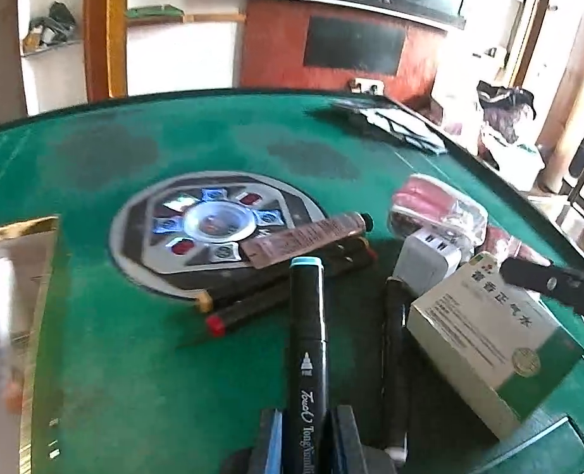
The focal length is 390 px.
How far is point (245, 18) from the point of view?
1.46 meters

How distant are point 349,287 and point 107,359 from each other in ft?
0.59

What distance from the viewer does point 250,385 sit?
8.34 inches

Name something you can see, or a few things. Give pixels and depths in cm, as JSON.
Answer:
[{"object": "black marker", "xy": [306, 399], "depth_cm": 10.9}, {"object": "green-white medicine box", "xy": [492, 348], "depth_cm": 19.7}, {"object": "green table", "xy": [119, 399], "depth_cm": 19.3}]

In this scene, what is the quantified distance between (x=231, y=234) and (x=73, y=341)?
0.15 meters

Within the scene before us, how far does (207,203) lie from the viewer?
35.9 cm

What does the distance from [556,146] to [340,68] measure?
1872mm

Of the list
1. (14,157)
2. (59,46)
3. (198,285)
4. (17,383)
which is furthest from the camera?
(59,46)

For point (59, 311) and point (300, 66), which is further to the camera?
point (300, 66)

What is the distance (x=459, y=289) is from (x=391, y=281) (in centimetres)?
6.4

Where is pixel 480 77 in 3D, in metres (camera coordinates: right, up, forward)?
(1.104, 1.027, 2.035)

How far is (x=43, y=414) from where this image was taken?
15.8 cm

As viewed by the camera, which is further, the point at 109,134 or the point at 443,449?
the point at 109,134

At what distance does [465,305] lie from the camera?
0.22 m

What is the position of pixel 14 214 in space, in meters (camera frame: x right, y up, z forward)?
(-0.285, 0.039, 0.330)

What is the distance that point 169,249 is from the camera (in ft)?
0.99

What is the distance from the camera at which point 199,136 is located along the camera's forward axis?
0.49 meters

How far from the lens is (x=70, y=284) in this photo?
0.26 m
